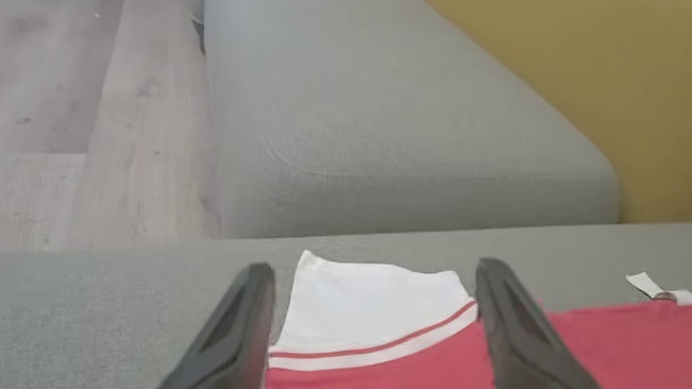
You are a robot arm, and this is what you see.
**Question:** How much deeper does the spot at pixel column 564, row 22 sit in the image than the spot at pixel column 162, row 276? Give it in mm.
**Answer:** 591 mm

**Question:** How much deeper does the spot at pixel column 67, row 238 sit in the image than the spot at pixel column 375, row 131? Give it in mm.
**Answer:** 247 mm

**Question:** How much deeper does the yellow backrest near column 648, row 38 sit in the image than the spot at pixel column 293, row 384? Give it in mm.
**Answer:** 487 mm

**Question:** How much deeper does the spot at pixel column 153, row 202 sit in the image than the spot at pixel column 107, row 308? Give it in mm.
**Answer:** 725 mm

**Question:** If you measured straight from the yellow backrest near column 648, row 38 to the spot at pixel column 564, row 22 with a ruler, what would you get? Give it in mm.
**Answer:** 211 mm

